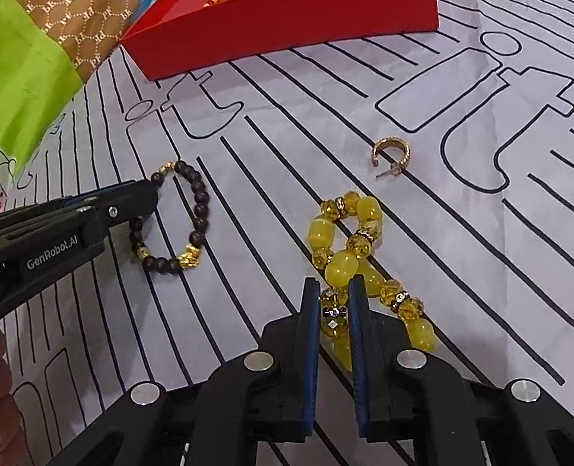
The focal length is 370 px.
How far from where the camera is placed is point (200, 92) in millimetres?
244

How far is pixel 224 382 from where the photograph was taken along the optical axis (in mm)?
72

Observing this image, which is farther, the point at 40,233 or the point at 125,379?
the point at 125,379

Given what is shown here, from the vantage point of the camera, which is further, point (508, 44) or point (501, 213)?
point (508, 44)

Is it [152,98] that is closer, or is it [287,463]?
[287,463]

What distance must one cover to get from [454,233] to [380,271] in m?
0.033

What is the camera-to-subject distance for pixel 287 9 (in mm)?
201

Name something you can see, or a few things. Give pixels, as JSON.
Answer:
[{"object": "yellow bead bracelet", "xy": [354, 251]}]

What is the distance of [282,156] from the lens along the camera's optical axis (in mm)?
184

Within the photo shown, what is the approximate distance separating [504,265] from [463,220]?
2.5cm

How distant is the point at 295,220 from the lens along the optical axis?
16.4 cm

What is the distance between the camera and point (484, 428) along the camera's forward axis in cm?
6.1

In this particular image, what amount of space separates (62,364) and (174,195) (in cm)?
12.1

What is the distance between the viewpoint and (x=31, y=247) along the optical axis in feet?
0.328

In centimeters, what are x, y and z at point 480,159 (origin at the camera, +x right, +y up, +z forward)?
(8.3, 3.1, 14.1)

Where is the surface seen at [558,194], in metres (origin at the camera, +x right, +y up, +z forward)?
(0.109, 0.014, 0.120)

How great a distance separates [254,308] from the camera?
0.494 ft

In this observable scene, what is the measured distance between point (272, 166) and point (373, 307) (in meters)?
0.089
